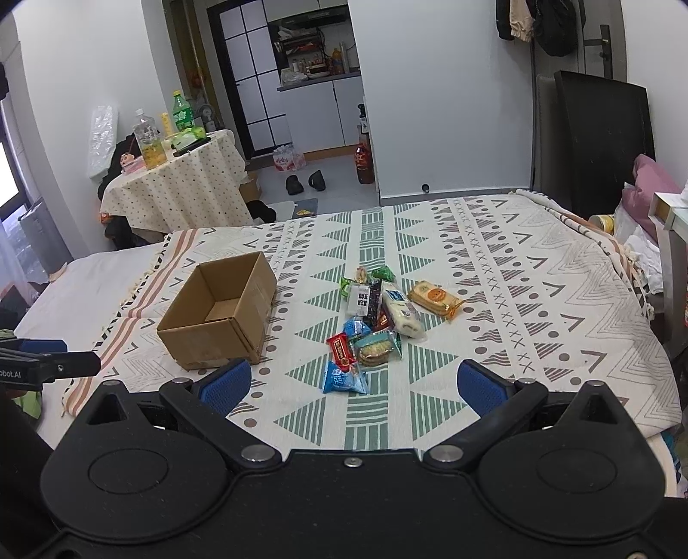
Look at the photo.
Does the blue packet at x=343, y=379 sit beyond the 280 millimetres mark from the camera? yes
How far do you reckon the point at x=561, y=228 is from the blue packet at x=343, y=379? Roughly is fine. 538 millimetres
Can you estimate how far the point at x=353, y=85 is from the point at x=207, y=200? Roughly is fine. 2038 millimetres
Checking: how far is the point at x=353, y=85 from my camera right now? Roughly is fine. 2411 millimetres
How far is the point at x=161, y=323 from me, looking through this camera? Roughly is fine. 459 millimetres
Tell me if the point at x=545, y=113 is nearer to the camera than 1100 millimetres. yes
What's the distance to the point at x=561, y=228 from the camera position? Roughly is fine. 569 millimetres
I'd like to know which is nearer the camera: the point at x=207, y=200 or the point at x=381, y=380. the point at x=381, y=380
